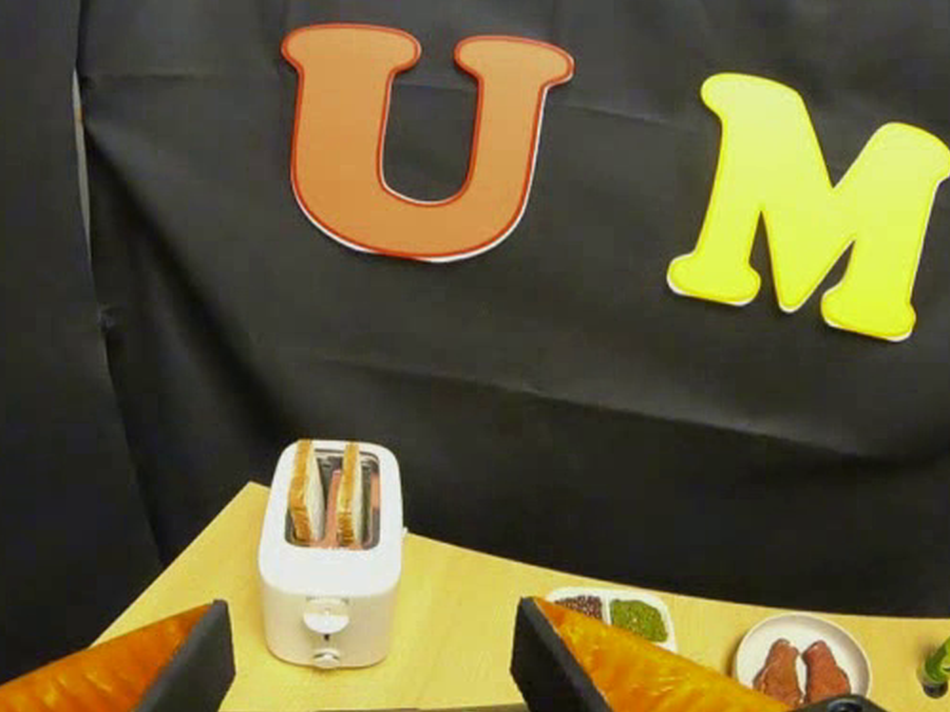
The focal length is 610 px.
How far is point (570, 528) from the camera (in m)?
0.747
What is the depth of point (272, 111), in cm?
65.8
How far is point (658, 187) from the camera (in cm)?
59.0
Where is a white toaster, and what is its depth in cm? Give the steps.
Position in the image: (331, 557)
Edges: (259, 550), (404, 559)
Apparent size = sqrt((404 - 259)^2 + (559 - 550)^2) = 145 px
Physical size ≈ 11.3 cm
Distance from the camera = focal length * physical size / apparent size = 610 * 11.3 / 145 = 47.5 cm
